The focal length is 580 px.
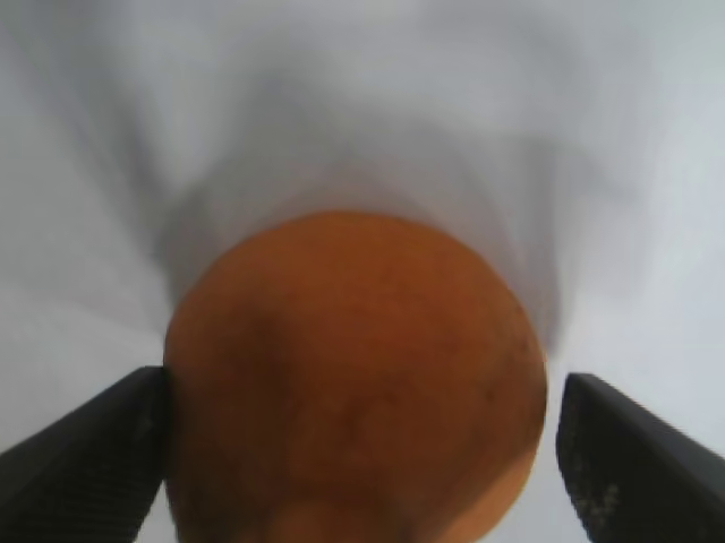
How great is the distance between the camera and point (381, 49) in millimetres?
122

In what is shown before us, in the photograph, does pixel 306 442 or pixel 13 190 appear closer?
pixel 306 442

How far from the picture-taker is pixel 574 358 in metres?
0.147

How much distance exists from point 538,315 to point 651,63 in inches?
2.37

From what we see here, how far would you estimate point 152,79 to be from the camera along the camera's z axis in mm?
126

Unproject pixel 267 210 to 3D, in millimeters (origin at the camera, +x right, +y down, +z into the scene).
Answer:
(-23, -11, 135)

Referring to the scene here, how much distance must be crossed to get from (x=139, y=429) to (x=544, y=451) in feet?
0.351

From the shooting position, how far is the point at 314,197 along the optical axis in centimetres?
13.3

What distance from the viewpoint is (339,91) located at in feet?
0.410

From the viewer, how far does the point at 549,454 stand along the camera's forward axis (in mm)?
160

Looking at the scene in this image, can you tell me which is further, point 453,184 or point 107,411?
point 453,184

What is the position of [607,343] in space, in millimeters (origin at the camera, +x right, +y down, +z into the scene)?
(60, 21, 145)

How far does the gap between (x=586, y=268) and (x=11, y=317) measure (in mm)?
148

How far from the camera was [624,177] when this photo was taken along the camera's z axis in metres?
0.128

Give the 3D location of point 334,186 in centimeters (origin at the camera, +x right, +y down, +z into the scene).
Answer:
(-0.7, -1.7, 13.2)

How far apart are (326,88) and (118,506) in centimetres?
8.8

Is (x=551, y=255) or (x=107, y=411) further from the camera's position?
(x=551, y=255)

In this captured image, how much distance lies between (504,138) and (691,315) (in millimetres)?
63

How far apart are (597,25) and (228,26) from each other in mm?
74

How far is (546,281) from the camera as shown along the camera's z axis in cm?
13.9

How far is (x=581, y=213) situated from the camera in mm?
132
